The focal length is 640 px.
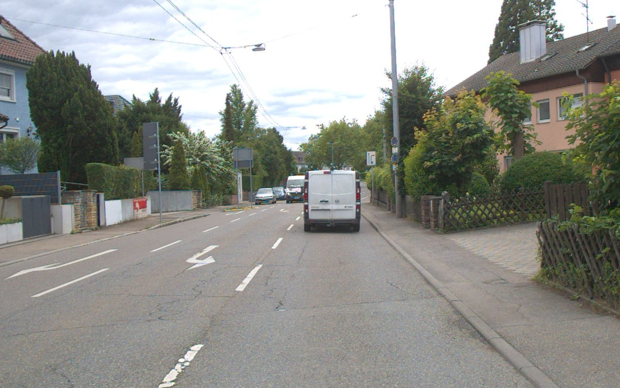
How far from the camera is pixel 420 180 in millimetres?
21465

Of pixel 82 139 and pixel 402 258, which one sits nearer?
pixel 402 258

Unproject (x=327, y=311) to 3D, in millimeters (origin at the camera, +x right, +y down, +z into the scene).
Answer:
(218, 1352, 7707)

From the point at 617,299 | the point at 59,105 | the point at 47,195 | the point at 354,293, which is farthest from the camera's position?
the point at 59,105

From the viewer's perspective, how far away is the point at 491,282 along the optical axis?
31.9 feet

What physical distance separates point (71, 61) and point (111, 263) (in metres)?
19.1

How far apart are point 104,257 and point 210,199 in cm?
3206

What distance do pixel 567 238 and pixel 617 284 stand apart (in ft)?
4.82

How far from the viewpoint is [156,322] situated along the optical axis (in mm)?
7318

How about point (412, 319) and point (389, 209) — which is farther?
point (389, 209)

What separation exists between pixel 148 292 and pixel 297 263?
3.83m

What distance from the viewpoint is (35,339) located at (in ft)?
22.1

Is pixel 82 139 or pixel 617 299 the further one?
pixel 82 139

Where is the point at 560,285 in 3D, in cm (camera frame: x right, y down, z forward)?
(339, 117, 847)

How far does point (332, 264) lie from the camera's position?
485 inches

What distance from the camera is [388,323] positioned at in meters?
7.18

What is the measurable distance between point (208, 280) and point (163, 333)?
370 centimetres

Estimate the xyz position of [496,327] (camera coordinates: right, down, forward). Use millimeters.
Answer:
(1959, 1343, 6634)

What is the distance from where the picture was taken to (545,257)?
29.6 ft

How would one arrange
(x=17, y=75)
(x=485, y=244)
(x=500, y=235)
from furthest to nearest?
(x=17, y=75) > (x=500, y=235) > (x=485, y=244)

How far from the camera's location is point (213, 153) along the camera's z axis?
1917 inches

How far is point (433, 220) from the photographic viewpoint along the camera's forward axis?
18.9 m

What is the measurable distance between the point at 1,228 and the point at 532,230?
47.8ft
